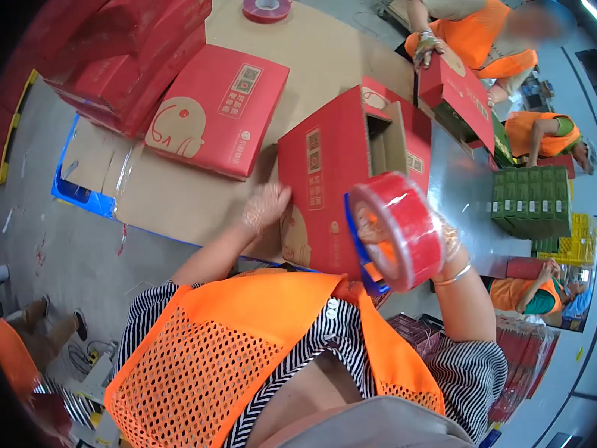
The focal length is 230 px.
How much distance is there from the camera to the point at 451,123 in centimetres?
55.6

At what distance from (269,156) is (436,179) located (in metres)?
0.665

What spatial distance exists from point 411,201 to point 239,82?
0.495 m

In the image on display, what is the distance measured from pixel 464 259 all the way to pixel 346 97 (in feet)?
0.991

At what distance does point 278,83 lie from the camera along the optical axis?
1.605ft

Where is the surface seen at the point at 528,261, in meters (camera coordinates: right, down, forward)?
(1.644, 0.287, 0.990)

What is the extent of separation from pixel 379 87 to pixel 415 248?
0.653 meters

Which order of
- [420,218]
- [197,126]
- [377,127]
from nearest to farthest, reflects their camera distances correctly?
[420,218]
[377,127]
[197,126]

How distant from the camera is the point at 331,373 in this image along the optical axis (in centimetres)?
20.2

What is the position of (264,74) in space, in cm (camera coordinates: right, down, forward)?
(-9.3, -37.0, 47.9)

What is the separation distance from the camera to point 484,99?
0.525 meters

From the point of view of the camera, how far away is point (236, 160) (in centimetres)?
47.0

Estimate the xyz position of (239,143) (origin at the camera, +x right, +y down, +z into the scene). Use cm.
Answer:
(-13.2, -17.6, 46.9)

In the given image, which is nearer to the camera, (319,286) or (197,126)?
(319,286)

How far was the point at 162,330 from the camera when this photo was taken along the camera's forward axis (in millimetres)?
165

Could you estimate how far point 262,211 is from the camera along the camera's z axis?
1.425 feet

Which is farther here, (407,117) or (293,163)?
(407,117)

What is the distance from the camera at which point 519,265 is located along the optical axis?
3.331 feet

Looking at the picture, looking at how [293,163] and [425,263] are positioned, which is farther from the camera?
[293,163]

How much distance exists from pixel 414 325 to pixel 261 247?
4.808 ft

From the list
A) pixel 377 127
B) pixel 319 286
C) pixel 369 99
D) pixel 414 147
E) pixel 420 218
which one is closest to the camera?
pixel 420 218

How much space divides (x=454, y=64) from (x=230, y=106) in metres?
0.684

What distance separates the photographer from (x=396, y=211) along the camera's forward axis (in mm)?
172
